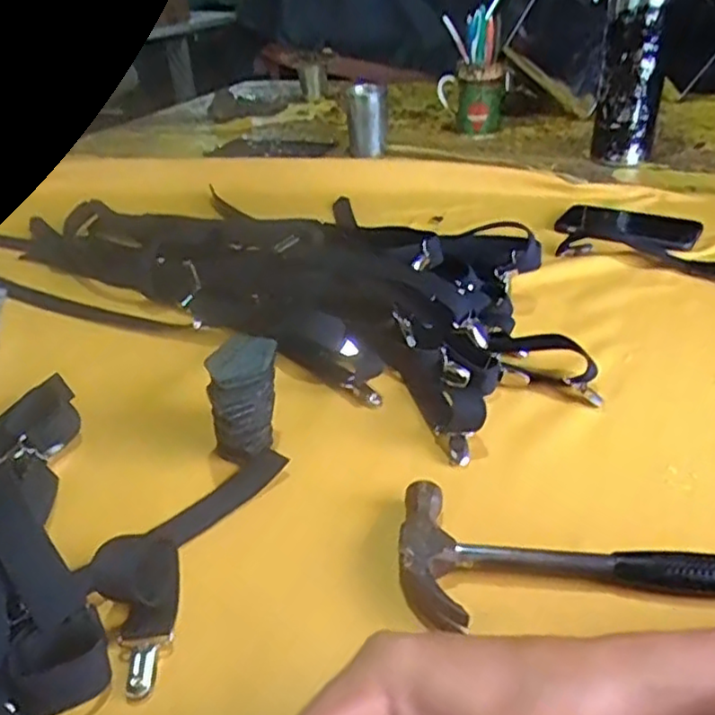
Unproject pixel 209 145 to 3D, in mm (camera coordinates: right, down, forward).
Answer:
(-274, -394, 1242)

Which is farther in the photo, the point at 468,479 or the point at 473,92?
the point at 473,92

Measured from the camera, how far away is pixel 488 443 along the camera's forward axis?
472mm

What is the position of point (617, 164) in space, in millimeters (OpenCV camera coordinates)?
(359, -266, 926)

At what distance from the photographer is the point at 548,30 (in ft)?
3.592

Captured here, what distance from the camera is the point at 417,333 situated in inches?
20.98

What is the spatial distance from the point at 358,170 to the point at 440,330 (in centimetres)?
39.2

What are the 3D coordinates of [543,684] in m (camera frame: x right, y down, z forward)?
(0.062, 0.108, 0.222)

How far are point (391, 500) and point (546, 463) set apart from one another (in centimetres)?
11.9

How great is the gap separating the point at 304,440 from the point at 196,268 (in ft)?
0.922

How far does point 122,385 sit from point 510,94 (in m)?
0.938

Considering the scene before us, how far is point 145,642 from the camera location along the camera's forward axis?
34.7 centimetres

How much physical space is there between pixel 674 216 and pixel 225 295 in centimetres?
52.8

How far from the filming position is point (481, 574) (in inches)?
14.59

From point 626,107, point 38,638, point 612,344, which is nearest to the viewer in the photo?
point 38,638

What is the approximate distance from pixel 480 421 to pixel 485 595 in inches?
5.04

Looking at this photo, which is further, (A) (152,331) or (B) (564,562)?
(A) (152,331)

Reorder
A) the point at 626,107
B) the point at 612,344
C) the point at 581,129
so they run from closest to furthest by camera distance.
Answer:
the point at 612,344 → the point at 626,107 → the point at 581,129

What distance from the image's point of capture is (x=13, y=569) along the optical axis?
349 millimetres

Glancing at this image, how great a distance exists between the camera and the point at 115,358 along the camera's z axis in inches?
22.34

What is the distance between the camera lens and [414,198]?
83.0 centimetres

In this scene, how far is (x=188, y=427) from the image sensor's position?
50.1 centimetres
